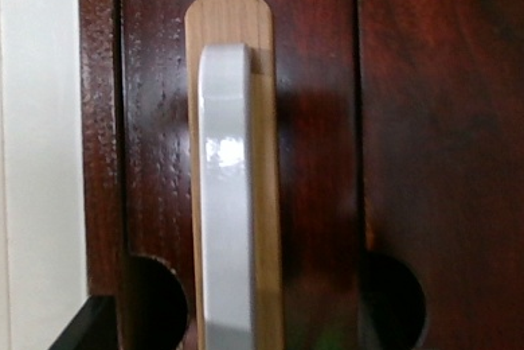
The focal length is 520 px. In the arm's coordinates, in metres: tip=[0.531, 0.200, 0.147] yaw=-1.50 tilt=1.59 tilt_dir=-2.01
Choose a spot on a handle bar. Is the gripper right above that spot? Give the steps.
Handle bar: pixel (229, 245)
Spot straight below the gripper: (231, 284)
Error right in the image ≈ -0.021 m
Error up in the image ≈ -0.010 m (as if seen from straight overhead; perspective puts the point's pixel above the landing spot)
Image right, in the arm's axes = (cos(yaw), sin(yaw)) = (cos(-1.50), sin(-1.50)) = (0.071, -0.997)
Image up, in the arm's axes = (-sin(yaw), cos(yaw)) = (0.997, 0.071)
Move = error right × image right + error up × image up = -0.021 × (0.071, -0.997) + (-0.010) × (0.997, 0.071) = (-0.011, 0.020) m
Target = tip + move = (0.531, 0.200) + (-0.011, 0.020) = (0.520, 0.220) m
Distance to move = √((-0.011)² + 0.020²) = 0.023 m
Lined up (within 0.02 m)? 0.023 ≥ 0.02, so no
